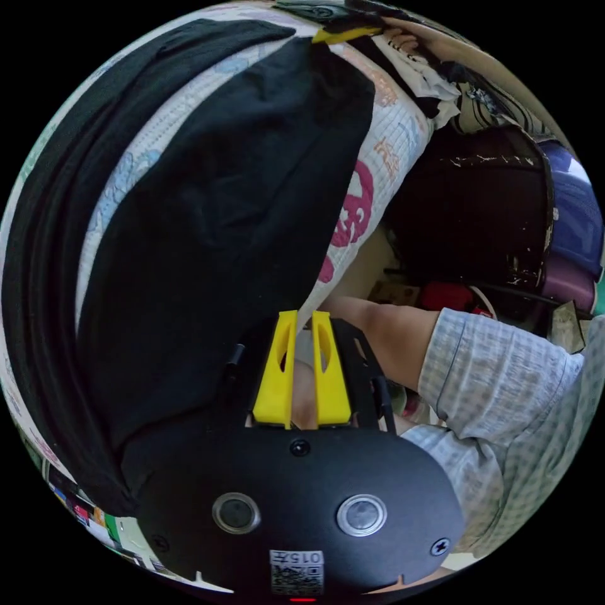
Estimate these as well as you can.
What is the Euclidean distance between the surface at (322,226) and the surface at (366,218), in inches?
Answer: Roughly 2.6 in.
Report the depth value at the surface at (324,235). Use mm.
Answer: 140 mm.
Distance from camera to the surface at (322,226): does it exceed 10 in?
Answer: No
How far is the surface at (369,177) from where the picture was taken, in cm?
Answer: Around 14.9 cm.
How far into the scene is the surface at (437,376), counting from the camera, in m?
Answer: 0.161 m or so.
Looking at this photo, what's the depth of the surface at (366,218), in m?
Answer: 0.168 m or so.
